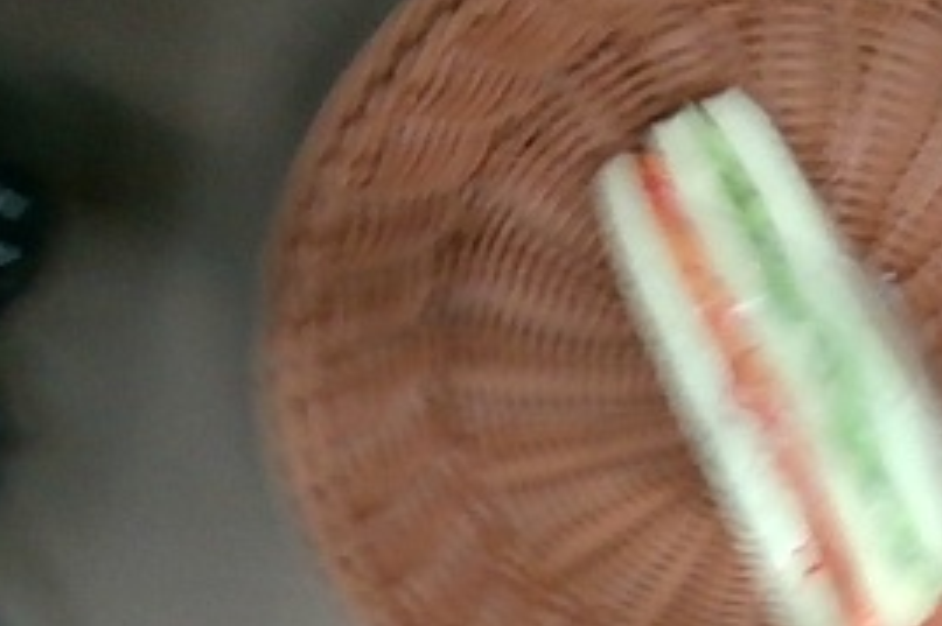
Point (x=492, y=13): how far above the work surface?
4.1 centimetres
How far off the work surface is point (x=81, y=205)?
0.0 centimetres
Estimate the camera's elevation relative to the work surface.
38.4 centimetres
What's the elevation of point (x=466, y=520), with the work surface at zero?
1.8 centimetres
